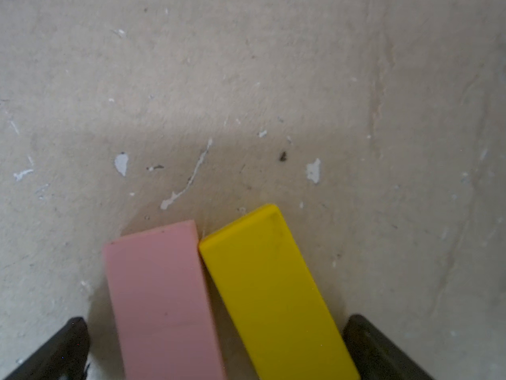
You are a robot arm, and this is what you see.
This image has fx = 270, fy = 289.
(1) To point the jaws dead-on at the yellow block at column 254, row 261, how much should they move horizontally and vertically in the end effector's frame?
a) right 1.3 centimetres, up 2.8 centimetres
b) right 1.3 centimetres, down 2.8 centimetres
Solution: a
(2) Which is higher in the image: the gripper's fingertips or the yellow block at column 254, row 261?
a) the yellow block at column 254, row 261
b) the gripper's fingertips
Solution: a
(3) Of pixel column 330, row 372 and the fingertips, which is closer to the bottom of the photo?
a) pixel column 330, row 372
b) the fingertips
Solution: a
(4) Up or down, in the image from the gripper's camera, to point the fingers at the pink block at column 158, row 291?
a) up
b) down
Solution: a
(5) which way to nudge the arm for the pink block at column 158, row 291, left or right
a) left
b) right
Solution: a
